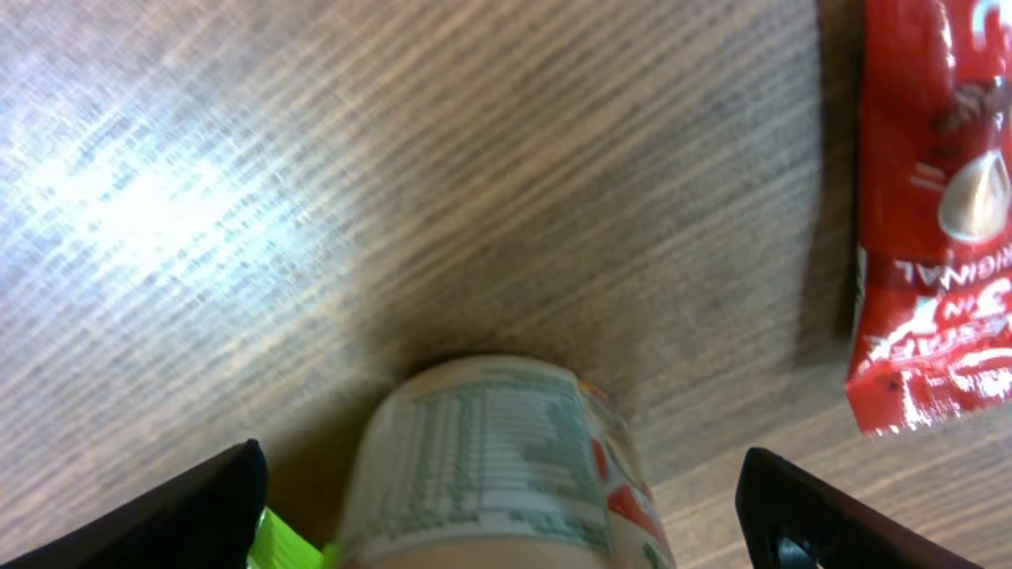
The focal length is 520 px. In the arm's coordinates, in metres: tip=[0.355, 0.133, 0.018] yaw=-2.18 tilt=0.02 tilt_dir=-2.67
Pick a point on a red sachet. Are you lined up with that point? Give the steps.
Red sachet: pixel (933, 334)
Going straight down, the gripper lands at: (498, 373)
Error right in the image ≈ 0.086 m
Error up in the image ≈ 0.021 m
Image right, in the arm's axes = (cos(yaw), sin(yaw)) = (cos(-2.18), sin(-2.18)) = (-0.572, -0.820)
Image up, in the arm's axes = (-sin(yaw), cos(yaw)) = (0.820, -0.572)
Move = error right × image right + error up × image up = 0.086 × (-0.572, -0.820) + 0.021 × (0.820, -0.572) = (-0.032, -0.083) m
New position = tip + move = (0.355, 0.133) + (-0.032, -0.083) = (0.323, 0.050) m
Distance to move = √((-0.032)² + (-0.083)²) = 0.089 m
Lined up (within 0.02 m)? 0.089 ≥ 0.02, so no
